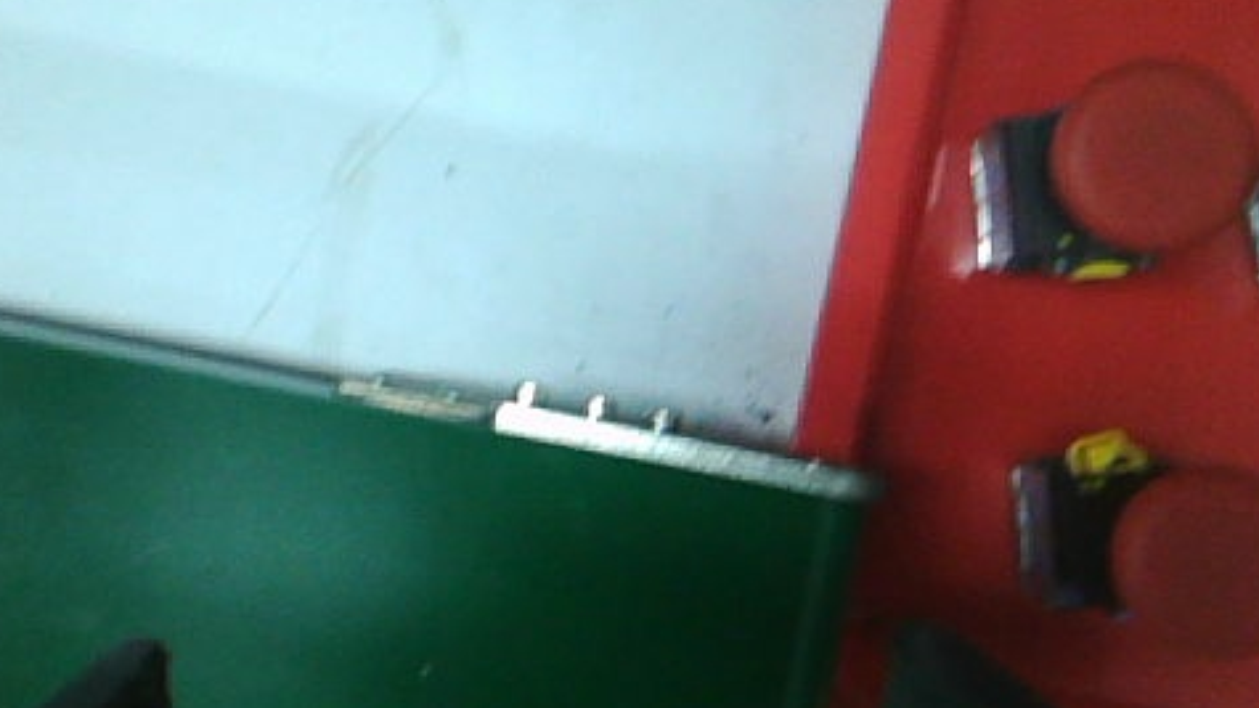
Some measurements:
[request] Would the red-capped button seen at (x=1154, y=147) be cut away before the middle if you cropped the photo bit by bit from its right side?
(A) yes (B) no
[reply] (A)
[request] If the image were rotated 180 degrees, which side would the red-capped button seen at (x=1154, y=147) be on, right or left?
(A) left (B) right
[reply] (A)
